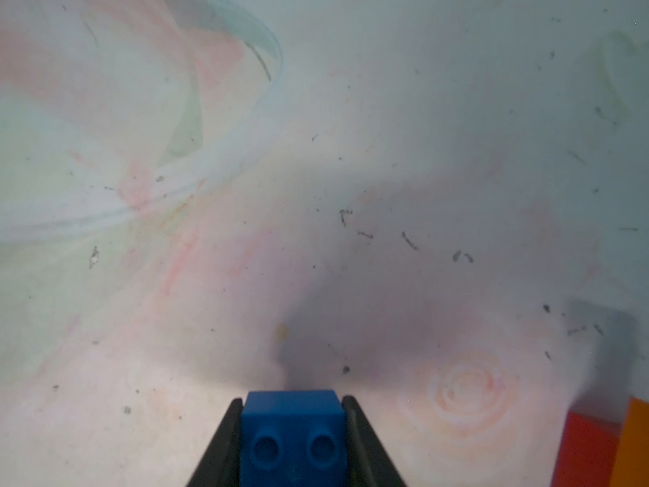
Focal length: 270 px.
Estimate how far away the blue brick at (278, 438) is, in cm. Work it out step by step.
True size ≈ 2.9 cm
Edges: (241, 438), (345, 438)
Size in pixels = 345 − 241 = 104 px
Depth = focal length × true size ÷ size in pixels = 270 × 2.9 ÷ 104 = 7.5 cm
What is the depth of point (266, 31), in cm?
11.3
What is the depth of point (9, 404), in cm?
11.1
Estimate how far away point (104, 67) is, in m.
0.110
